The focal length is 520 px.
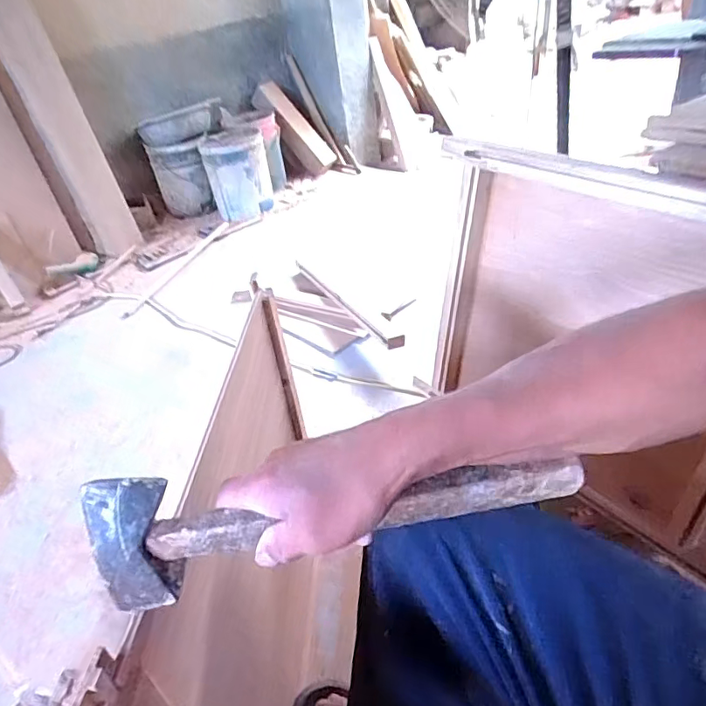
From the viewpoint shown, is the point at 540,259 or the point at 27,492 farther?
the point at 27,492

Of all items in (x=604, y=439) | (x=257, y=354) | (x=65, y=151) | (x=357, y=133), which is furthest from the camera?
(x=357, y=133)

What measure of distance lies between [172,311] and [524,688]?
1705mm

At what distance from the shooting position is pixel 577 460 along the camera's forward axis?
1.129ft

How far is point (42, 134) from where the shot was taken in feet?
6.556

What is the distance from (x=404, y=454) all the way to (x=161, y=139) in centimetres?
226.7

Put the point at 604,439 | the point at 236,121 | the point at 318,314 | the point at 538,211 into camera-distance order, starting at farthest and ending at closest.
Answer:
the point at 236,121 > the point at 318,314 > the point at 538,211 > the point at 604,439

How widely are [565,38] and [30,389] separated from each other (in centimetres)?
169.8

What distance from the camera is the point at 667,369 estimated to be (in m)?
0.305

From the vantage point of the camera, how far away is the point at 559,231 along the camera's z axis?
0.841m

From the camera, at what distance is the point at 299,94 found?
263.9cm

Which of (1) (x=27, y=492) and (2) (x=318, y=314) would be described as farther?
(2) (x=318, y=314)

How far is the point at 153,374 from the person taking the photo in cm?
154.7

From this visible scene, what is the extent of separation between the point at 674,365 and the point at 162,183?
2476 mm

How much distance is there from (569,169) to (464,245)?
26.9 cm

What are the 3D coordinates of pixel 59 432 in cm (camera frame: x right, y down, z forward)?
(-77.6, 21.2, 138.9)

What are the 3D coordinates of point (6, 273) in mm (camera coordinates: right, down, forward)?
(-1329, -307, 2011)

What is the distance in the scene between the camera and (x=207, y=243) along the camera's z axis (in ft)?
7.230

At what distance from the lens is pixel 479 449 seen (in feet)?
1.051

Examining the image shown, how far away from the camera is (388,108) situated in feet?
8.892

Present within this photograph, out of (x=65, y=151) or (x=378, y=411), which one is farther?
(x=65, y=151)

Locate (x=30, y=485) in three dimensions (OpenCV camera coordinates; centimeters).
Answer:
(-76.0, 31.2, 123.5)

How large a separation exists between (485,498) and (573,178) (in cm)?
60.3
